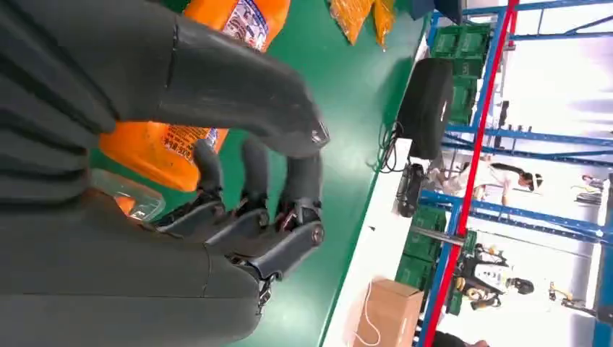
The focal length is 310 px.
Q: Estimate how far from the lens the surface at x=113, y=147 is. [m]
A: 0.215
Q: camera to the surface at x=432, y=103 distance pls
[m]
A: 0.843
Q: How much distance separates the camera from the surface at x=429, y=327? [m]
A: 1.985
Q: Tell me how far into the scene the surface at x=431, y=108 sits, measured from the camera. [m]
A: 0.842
Q: Is the surface at x=239, y=173 or is the surface at x=114, y=165 the farther one from the camera?
A: surface at x=239, y=173
